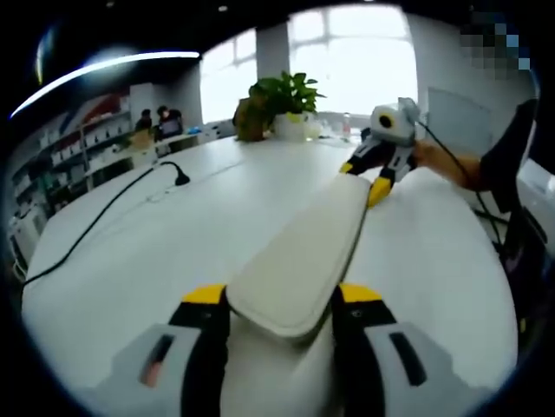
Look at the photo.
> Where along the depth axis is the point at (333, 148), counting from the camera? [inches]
Maybe 24.6 inches.
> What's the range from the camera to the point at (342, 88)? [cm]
It's about 192.4 centimetres away.
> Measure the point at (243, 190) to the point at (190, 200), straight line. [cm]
The distance is about 9.6 centimetres.
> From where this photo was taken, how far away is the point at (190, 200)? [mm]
About 287 millimetres from the camera.
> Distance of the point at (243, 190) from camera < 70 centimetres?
Yes
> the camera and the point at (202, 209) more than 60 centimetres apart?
No
